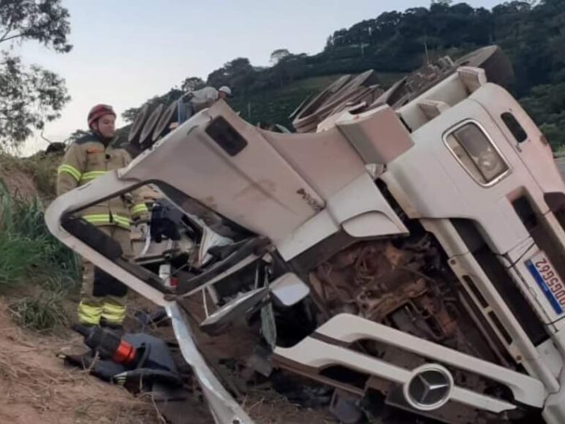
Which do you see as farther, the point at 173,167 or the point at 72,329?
the point at 72,329

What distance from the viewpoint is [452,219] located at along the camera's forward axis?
11.6 feet

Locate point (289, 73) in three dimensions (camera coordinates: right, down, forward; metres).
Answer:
(0.25, -4.95, 29.48)

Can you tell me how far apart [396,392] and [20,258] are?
3024 mm

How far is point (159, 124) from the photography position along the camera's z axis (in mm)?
6246

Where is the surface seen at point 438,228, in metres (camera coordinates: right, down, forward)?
(0.67, 0.07, 3.55)

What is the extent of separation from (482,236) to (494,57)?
118 cm

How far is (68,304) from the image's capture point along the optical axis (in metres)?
5.51

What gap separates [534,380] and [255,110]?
381 centimetres

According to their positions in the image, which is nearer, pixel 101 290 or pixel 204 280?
pixel 204 280

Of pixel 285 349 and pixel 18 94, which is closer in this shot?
pixel 285 349

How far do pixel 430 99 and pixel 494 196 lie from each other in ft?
2.15

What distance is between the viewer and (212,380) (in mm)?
3560

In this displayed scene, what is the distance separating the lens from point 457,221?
355 centimetres

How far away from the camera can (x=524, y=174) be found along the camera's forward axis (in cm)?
362

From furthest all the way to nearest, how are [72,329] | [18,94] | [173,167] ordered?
[18,94] → [72,329] → [173,167]

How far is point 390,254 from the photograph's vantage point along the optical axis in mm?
3680

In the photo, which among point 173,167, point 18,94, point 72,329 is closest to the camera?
point 173,167

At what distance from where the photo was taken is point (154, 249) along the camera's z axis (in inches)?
226

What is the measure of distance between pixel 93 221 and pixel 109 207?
16 centimetres

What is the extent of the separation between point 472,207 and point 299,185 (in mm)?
748

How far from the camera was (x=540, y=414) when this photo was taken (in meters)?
3.70

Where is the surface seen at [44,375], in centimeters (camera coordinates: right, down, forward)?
(-110, 76, 382)
